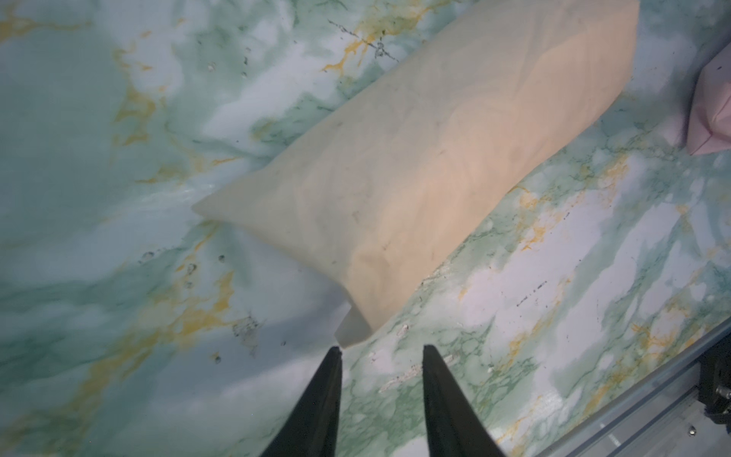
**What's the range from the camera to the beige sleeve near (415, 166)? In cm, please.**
8.5

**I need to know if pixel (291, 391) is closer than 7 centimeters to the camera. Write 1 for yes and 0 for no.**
0

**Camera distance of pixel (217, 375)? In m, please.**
0.105

